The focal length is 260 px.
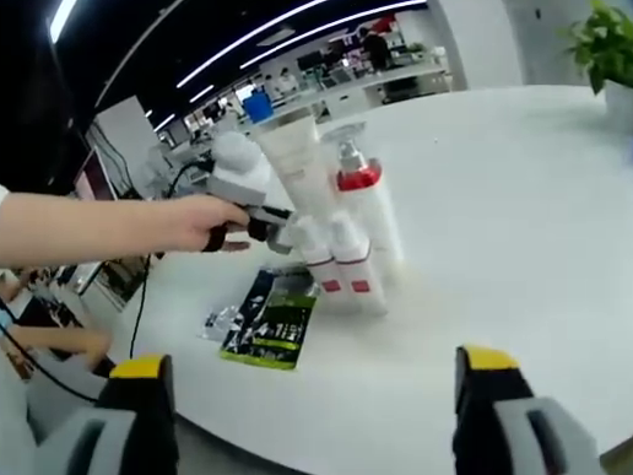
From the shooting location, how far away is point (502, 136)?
0.420m

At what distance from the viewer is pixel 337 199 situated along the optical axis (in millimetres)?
230

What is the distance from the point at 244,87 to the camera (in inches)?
180.41

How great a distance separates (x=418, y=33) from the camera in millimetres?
3494

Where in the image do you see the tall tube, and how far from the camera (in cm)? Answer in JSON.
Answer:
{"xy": [292, 156], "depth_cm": 22.1}

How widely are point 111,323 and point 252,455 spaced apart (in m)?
0.547

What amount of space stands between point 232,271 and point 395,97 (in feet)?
10.187

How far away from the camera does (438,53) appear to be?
3152 millimetres

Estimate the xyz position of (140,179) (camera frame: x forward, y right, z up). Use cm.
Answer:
(356.8, -299.5, 99.4)

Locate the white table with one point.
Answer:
[536, 254]

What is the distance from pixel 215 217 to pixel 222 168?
53mm

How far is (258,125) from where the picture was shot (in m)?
2.604

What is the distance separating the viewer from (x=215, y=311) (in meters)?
0.353

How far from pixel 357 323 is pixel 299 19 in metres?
5.656

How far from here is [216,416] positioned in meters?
0.209

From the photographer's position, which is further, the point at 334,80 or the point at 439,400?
the point at 334,80

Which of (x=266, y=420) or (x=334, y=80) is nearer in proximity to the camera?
(x=266, y=420)

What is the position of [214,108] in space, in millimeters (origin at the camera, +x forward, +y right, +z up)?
(4476, -2073, 2631)

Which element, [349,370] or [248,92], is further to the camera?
[248,92]
